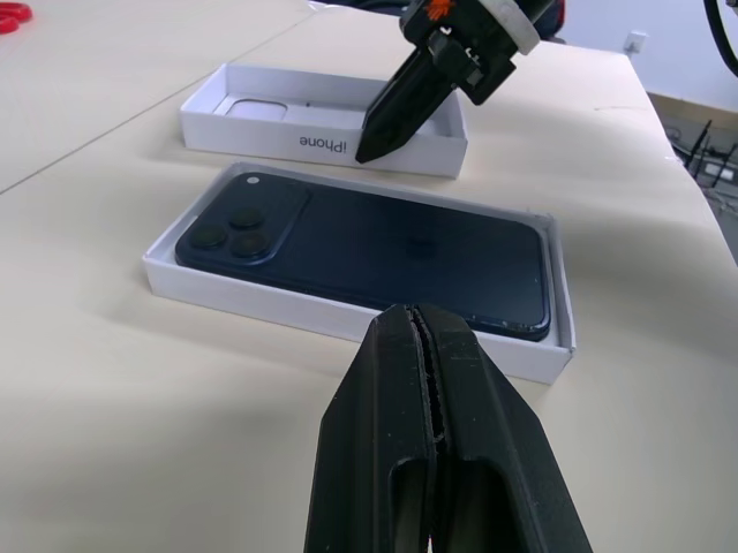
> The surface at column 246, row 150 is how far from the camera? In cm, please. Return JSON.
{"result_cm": 28.7}
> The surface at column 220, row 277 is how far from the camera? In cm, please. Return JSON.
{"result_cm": 17.7}
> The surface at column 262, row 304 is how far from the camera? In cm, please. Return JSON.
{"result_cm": 18.1}
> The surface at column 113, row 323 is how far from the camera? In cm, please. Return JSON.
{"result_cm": 17.9}
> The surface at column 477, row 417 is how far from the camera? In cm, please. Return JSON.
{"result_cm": 6.2}
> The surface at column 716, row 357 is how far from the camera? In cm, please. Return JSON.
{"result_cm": 19.9}
